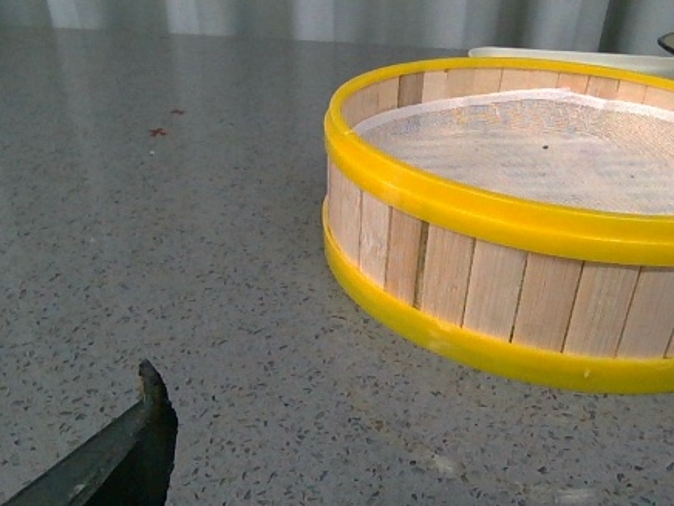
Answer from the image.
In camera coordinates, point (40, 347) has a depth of 0.228 m.
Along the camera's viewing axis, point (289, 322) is 0.244 m out.
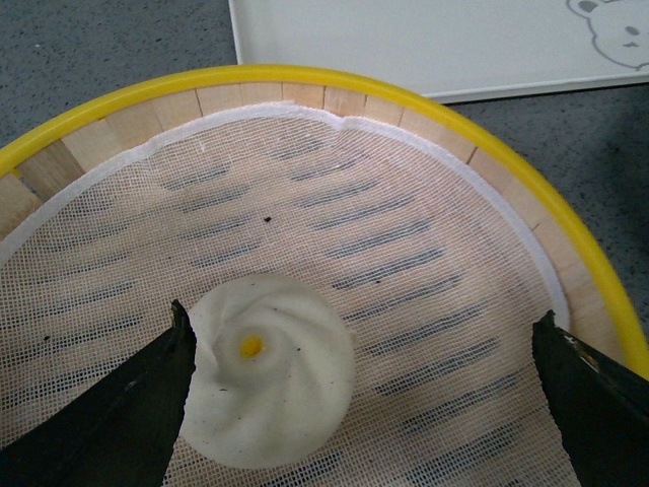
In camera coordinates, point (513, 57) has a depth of 0.274 m.
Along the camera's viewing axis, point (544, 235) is 0.141 m out.
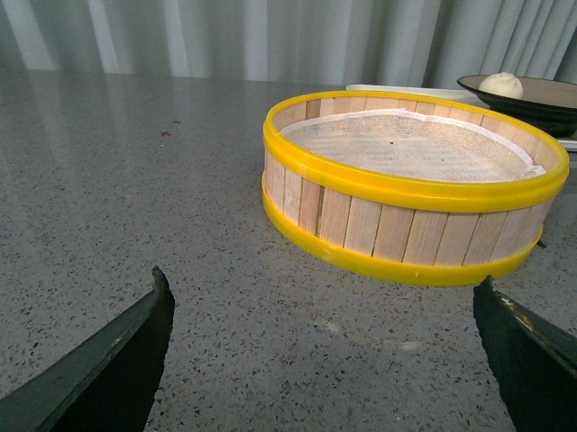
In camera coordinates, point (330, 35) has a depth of 0.687 m.
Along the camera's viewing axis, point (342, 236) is 0.217 m out.
